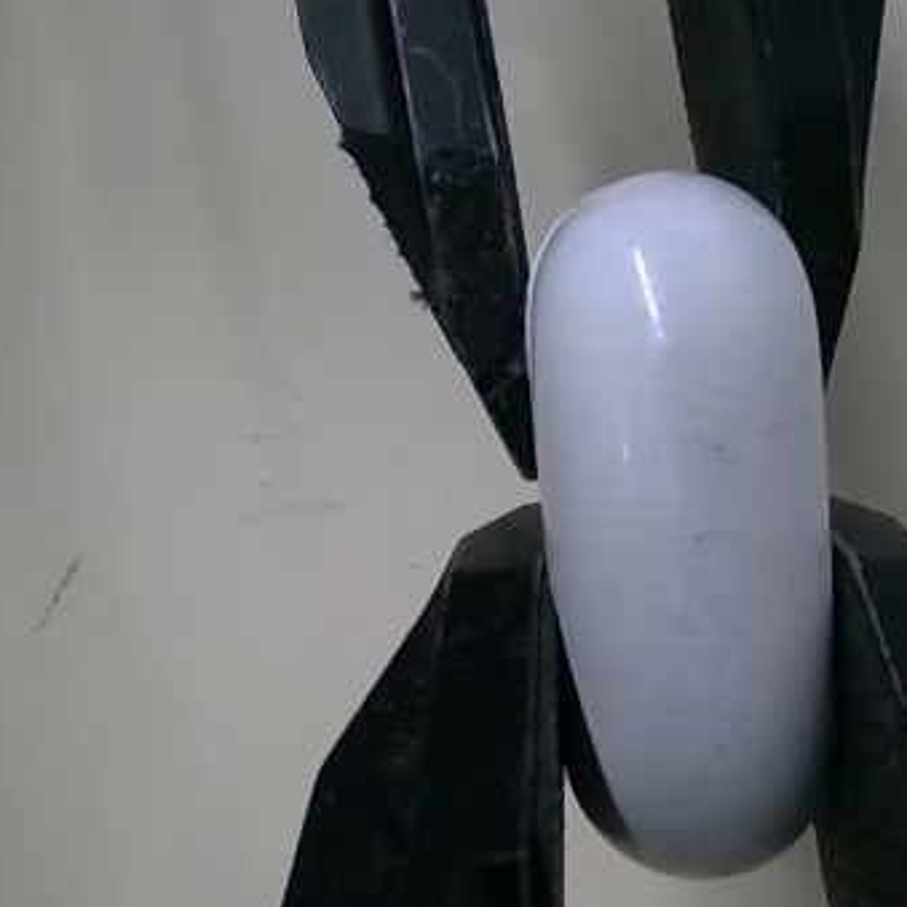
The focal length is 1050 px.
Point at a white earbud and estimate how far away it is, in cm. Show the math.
Position in the image: (672, 330)
Endpoints: (658, 174), (719, 872)
Size in the image = sqrt((719 - 658)^2 + (872 - 174)^2) = 701 px
Real size ≈ 4.9 cm
Depth = focal length * real size / size in the image = 1050 * 4.9 / 701 = 7.3 cm
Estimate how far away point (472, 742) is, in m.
0.06
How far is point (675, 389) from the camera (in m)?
0.07
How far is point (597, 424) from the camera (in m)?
0.07
